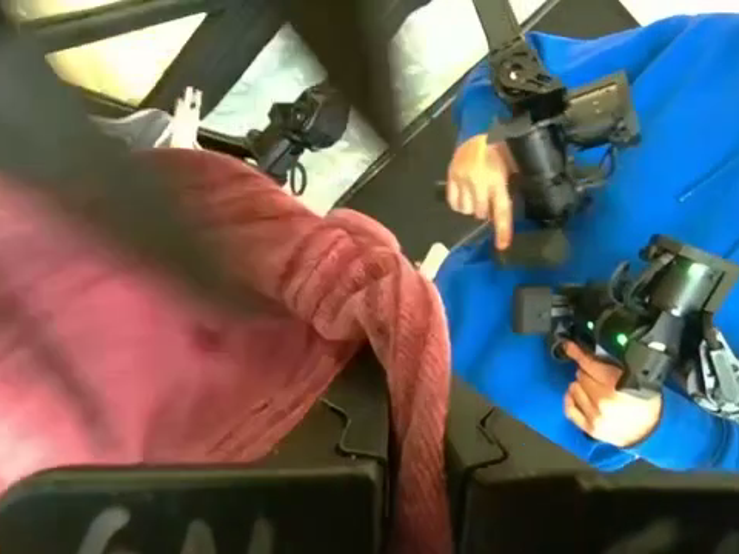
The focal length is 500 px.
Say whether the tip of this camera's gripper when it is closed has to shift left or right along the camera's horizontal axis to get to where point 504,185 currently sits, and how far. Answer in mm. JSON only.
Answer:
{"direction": "right", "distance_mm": 154}

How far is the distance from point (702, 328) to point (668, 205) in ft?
0.688

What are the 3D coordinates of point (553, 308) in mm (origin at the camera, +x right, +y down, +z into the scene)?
(211, 36, 578)

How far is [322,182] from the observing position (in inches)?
101.19

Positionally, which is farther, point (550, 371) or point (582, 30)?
point (582, 30)

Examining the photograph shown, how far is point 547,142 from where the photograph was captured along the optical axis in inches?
21.78

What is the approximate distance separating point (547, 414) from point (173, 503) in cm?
68.0

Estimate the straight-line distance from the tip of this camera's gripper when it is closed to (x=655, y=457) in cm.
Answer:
54.9

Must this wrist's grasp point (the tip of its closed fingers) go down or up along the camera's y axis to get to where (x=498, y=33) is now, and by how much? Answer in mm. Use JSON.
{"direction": "up", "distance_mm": 302}

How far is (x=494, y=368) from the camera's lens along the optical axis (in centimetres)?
68.9

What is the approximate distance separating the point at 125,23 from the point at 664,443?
68.6 cm

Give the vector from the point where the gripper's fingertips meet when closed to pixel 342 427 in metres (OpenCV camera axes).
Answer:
(-0.011, 0.000, -0.042)

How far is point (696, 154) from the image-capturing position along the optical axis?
60.5 cm

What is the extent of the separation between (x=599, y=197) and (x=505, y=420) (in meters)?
0.652

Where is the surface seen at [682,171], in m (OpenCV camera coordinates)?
(0.378, -0.127, 0.609)

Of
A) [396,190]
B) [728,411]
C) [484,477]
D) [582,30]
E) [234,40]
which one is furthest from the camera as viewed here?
[396,190]

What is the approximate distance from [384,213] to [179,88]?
72.63 inches

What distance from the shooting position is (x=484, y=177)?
606 millimetres

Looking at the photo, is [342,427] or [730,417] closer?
[342,427]

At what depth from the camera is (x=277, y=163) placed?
798 mm

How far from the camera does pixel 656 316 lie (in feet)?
1.567

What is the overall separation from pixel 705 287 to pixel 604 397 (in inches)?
5.88

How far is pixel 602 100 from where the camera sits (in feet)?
1.743

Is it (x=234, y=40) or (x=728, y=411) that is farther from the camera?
(x=234, y=40)

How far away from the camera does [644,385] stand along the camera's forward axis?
1.591ft

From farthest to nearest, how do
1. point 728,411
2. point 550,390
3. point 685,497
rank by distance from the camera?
point 550,390 > point 728,411 > point 685,497

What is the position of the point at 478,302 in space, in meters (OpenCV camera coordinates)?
(0.159, 0.038, 0.737)
